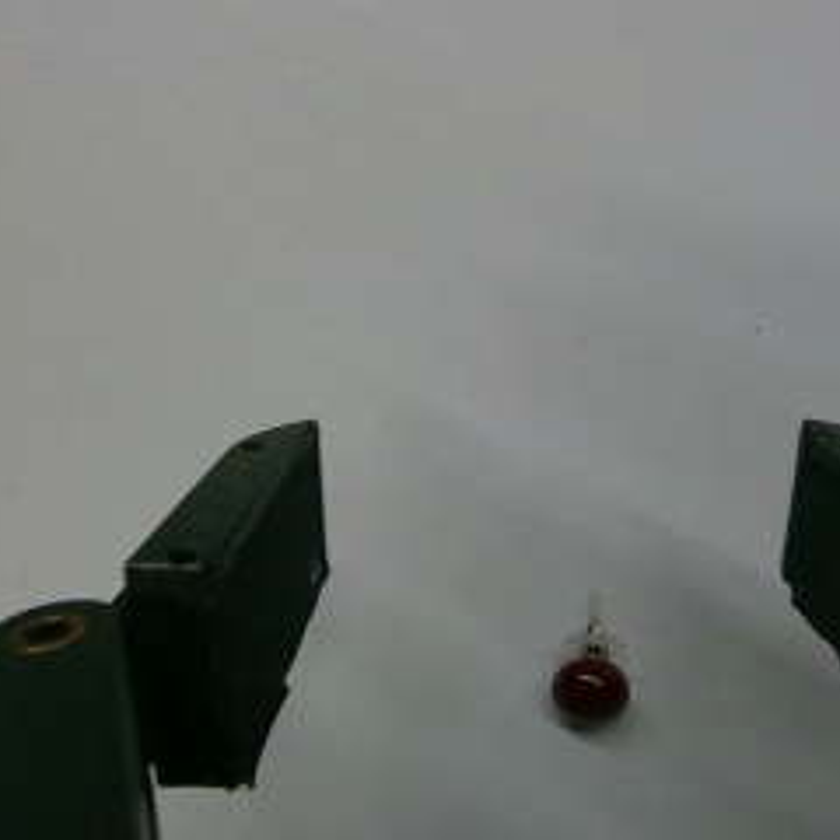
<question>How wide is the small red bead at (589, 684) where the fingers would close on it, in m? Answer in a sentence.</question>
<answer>The small red bead at (589, 684) measures 0.011 m across.</answer>
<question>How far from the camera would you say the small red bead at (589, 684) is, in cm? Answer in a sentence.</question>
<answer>Along the camera's viewing axis, the small red bead at (589, 684) is 11.4 cm out.</answer>
